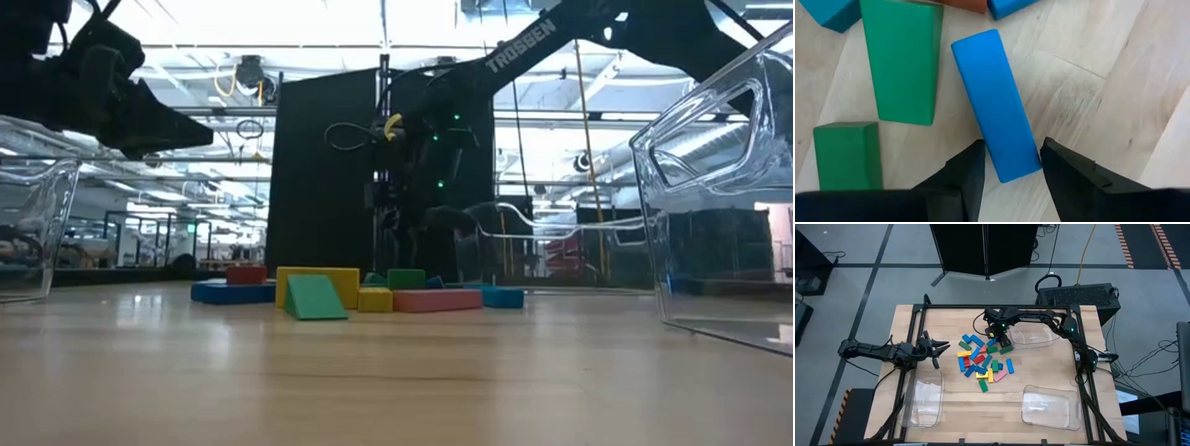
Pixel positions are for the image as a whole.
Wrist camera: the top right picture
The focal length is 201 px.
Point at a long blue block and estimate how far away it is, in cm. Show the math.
Location: (995, 103)
Opposite edges: (973, 35), (1020, 177)
Size in the image = sqrt((1020 - 973)^2 + (177 - 35)^2) = 150 px
True size ≈ 7.4 cm
Depth = focal length * true size / size in the image = 201 * 7.4 / 150 = 9.9 cm
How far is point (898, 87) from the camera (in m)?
0.099
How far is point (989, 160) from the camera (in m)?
0.116
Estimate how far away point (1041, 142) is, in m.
0.117
